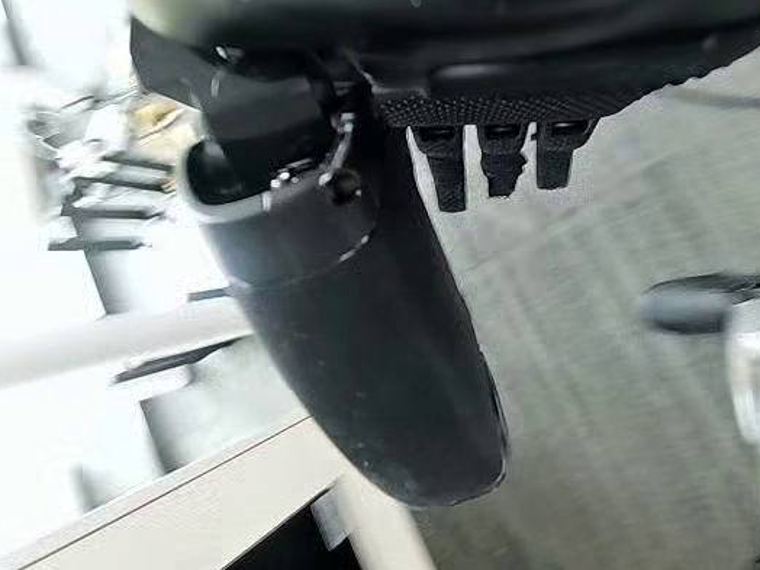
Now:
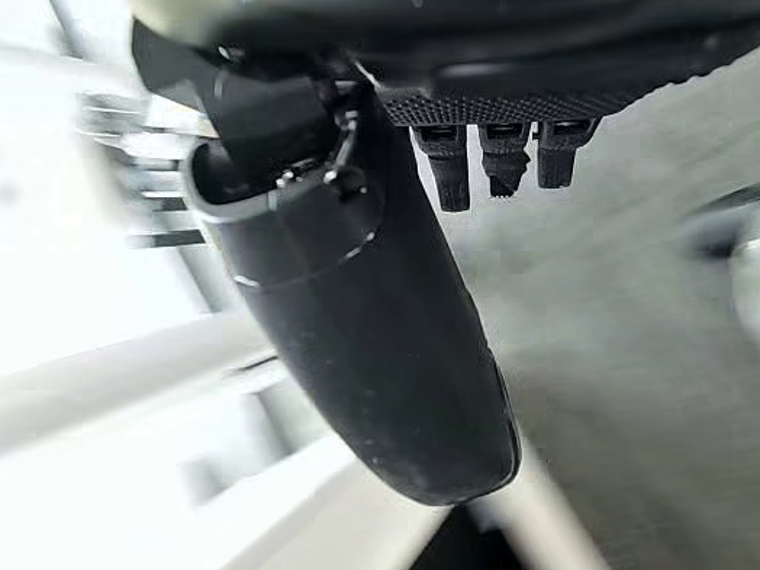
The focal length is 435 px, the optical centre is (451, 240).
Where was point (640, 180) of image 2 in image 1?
[508, 245]
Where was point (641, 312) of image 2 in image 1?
[502, 364]
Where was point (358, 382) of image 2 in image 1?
on the gripper
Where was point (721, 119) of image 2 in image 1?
[574, 202]
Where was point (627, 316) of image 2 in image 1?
[490, 367]
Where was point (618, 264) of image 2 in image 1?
[486, 318]
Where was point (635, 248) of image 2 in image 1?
[501, 306]
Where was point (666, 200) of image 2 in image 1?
[528, 266]
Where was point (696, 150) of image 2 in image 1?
[554, 225]
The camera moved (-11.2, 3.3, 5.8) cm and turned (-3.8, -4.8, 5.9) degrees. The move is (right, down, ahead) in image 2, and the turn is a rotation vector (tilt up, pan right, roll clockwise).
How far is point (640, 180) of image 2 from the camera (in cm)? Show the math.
Match in image 1: (508, 245)
Lens distortion: small
Without the rotation = (508, 245) rotated by (3.8, 4.8, -5.9) degrees = (544, 208)
Shift in x = 544 - 640 = -96 px
Pixels from centre = 544 - 451 = 93 px
Depth = (focal length * move right - pixels from centre * move ahead) / shift = (435 * (-11.2) - 93 * 5.8) / (-96) = (-4872 - 539.4) / (-96) = -5411.4 / (-96) = 56.4 cm
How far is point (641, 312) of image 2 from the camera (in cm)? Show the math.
Match in image 1: (502, 364)
Lens distortion: small
Without the rotation = (502, 364) rotated by (3.8, 4.8, -5.9) degrees = (549, 327)
Shift in x = 549 - 641 = -92 px
Pixels from centre = 549 - 451 = 98 px
Depth = (focal length * move right - pixels from centre * move ahead) / shift = (435 * (-11.2) - 98 * 5.8) / (-92) = (-4872 - 568.4) / (-92) = -5440.4 / (-92) = 59.1 cm
